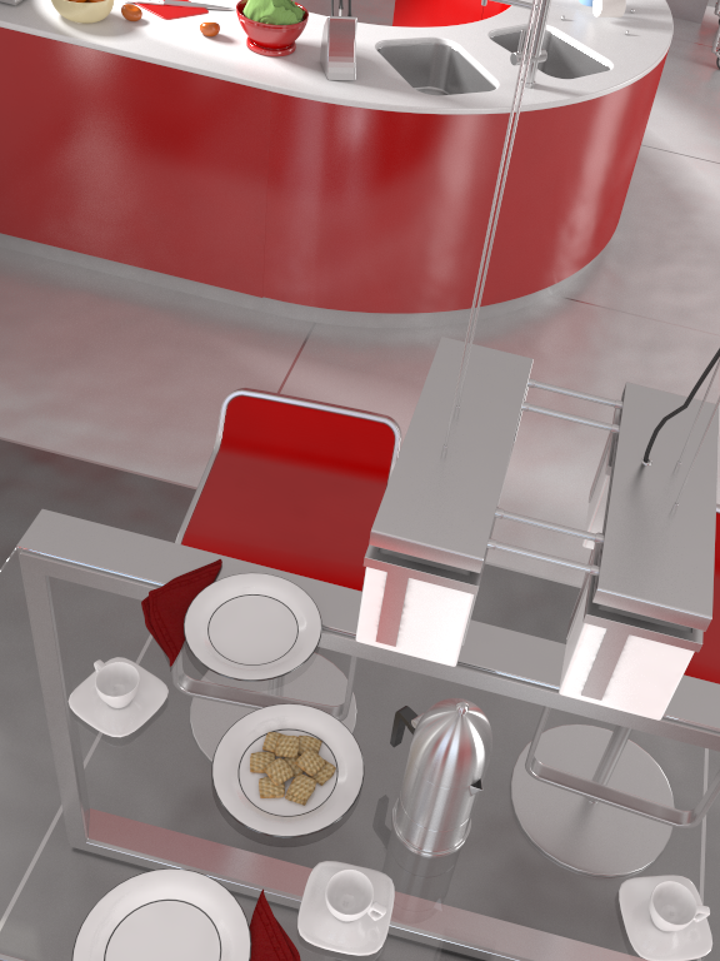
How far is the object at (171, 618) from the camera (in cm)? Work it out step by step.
Edge pixels: (220, 560), (168, 666)
True size ≈ 18.8 cm
Apparent size = √((220 − 168)² + (666 − 560)²) = 118 px
Focal length ≈ 1110 px
Distance from the camera = focal length × true size / apparent size = 1110 × 18.8 / 118 = 176.8 cm
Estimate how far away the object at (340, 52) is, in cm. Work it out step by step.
Edge pixels: (338, 17), (338, 80)
True size ≈ 20.1 cm
Apparent size = 80 − 17 = 63 px
Distance from the camera = focal length × true size / apparent size = 1110 × 20.1 / 63 = 354.1 cm
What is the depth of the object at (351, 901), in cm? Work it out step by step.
Edge pixels: (300, 901), (390, 921)
True size ≈ 12.1 cm
Apparent size = √((390 − 300)² + (921 − 901)²) = 92 px
Distance from the camera = focal length × true size / apparent size = 1110 × 12.1 / 92 = 146.0 cm
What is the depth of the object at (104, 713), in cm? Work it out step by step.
Edge pixels: (143, 668), (91, 727)
True size ≈ 11.6 cm
Apparent size = √((143 − 91)² + (727 − 668)²) = 79 px
Distance from the camera = focal length × true size / apparent size = 1110 × 11.6 / 79 = 163.0 cm
